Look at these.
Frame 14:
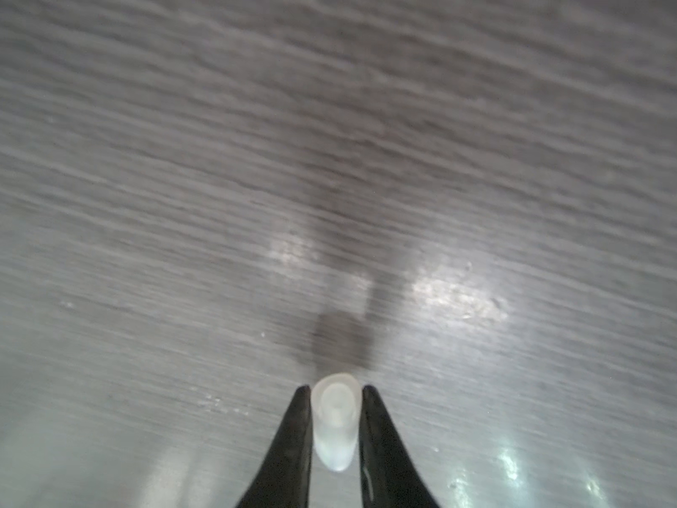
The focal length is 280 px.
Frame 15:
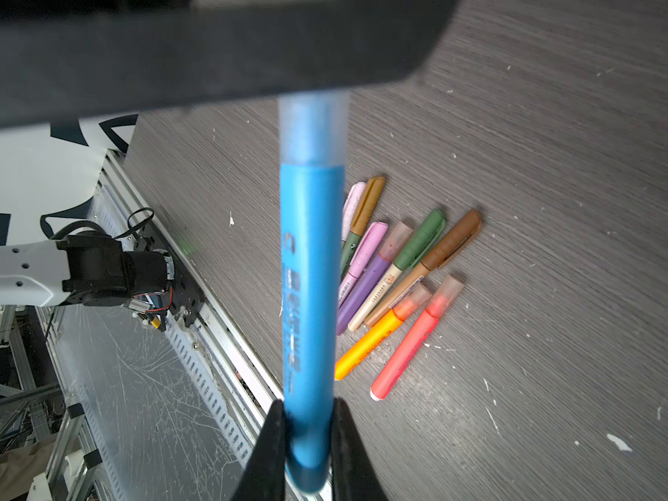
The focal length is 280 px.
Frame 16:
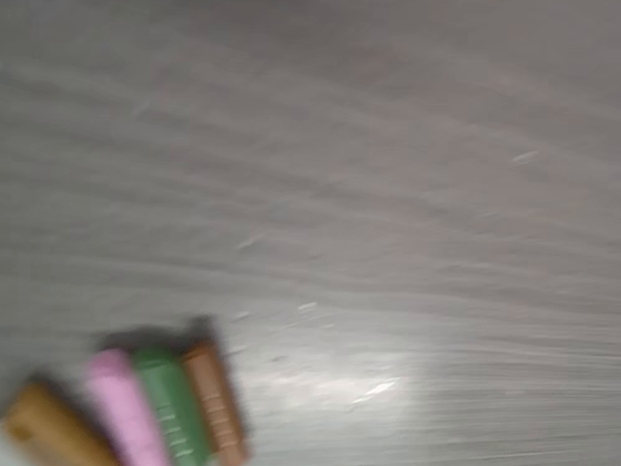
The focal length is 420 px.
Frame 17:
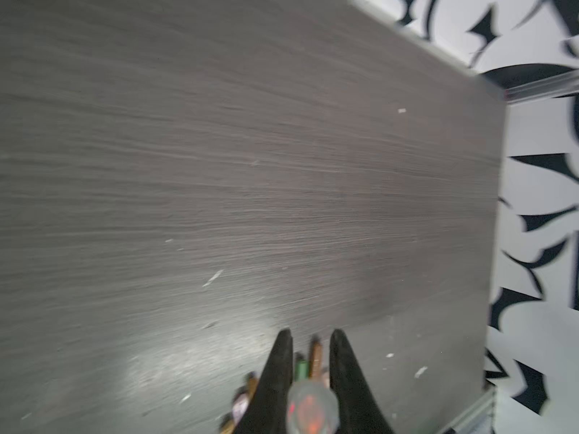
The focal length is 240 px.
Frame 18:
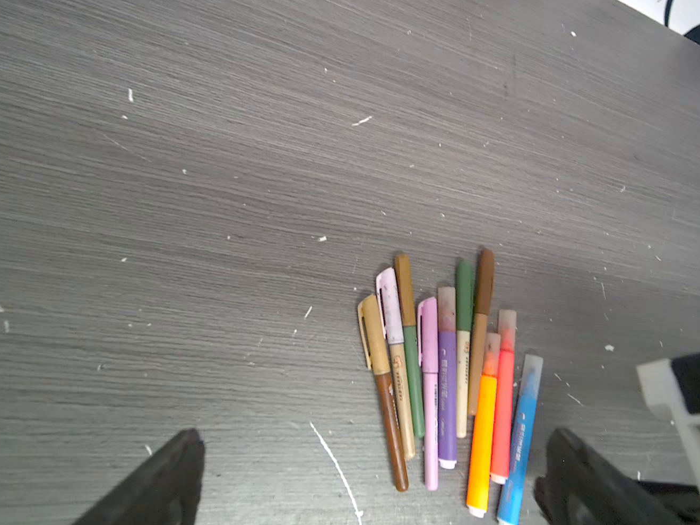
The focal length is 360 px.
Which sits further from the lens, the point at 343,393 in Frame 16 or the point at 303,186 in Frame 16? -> the point at 343,393 in Frame 16
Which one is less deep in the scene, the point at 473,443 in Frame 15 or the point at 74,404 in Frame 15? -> the point at 473,443 in Frame 15
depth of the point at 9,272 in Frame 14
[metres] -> 0.093 m
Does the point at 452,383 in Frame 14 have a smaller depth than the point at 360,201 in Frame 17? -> yes
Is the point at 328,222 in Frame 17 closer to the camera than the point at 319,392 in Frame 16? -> no
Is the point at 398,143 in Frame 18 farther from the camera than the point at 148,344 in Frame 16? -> yes
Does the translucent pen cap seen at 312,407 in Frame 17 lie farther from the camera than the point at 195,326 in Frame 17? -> no
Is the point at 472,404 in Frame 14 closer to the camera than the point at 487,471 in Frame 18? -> yes
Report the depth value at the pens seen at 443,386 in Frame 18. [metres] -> 0.292 m
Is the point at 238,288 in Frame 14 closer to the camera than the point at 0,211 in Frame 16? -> yes
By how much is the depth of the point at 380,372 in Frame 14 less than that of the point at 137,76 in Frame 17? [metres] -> 0.118 m
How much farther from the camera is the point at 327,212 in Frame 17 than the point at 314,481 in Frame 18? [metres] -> 0.068 m
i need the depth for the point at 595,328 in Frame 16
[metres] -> 0.205 m
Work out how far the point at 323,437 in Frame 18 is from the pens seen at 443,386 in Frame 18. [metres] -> 0.103 m
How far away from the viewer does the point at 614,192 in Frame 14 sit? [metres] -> 0.062 m
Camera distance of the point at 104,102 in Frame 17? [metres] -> 0.212 m
